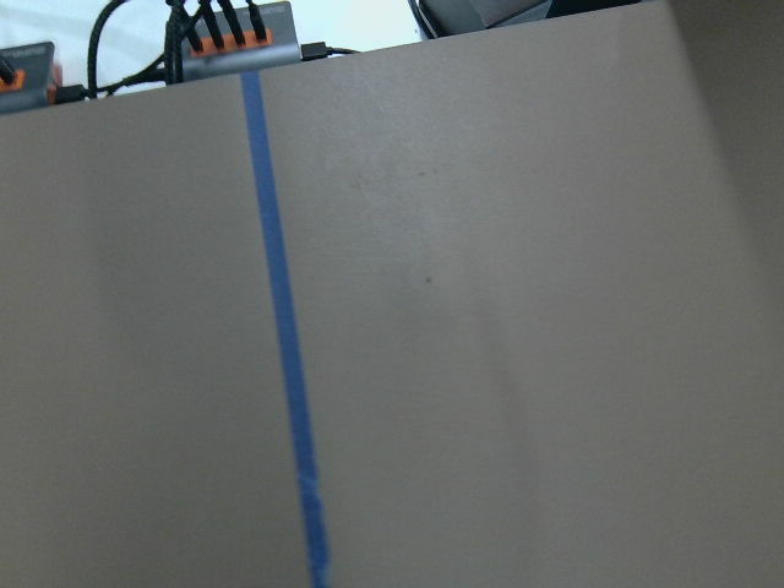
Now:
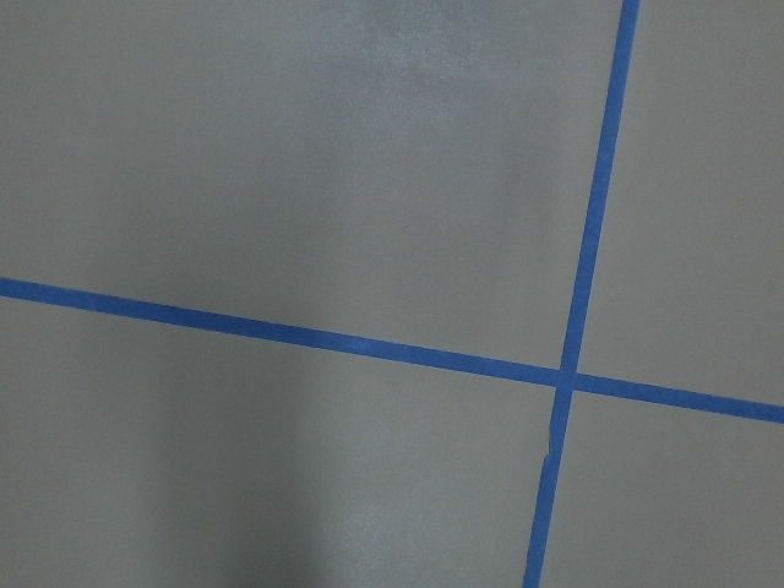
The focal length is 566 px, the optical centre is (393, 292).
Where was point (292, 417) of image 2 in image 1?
out of view
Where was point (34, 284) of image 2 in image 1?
out of view
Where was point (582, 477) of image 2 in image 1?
out of view
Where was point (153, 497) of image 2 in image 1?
out of view
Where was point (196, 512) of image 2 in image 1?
out of view
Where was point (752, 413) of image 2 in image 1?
out of view
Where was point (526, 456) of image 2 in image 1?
out of view
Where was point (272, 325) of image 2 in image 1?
out of view
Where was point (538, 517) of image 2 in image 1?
out of view
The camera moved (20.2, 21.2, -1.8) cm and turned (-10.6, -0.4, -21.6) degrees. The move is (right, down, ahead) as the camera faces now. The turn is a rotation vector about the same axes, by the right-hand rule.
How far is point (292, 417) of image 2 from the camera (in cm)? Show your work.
Same point in image 1: out of view, so can't triangulate
Depth by eye ≈ 31.8 cm
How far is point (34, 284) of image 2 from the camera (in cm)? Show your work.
Same point in image 1: out of view, so can't triangulate
Depth by eye ≈ 30.8 cm
